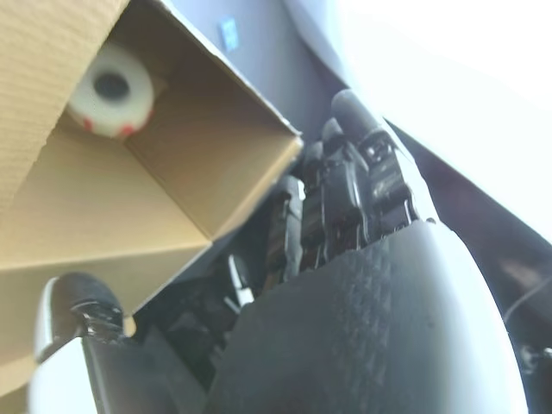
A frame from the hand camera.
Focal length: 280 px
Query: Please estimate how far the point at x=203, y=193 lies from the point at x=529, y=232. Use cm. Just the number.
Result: 40.5
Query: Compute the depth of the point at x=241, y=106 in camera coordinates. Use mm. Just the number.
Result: 292
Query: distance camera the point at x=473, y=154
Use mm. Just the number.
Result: 348
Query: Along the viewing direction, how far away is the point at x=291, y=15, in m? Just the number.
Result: 0.375
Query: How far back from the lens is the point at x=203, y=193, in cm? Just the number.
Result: 30.5
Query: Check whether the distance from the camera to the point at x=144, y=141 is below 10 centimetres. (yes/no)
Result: no
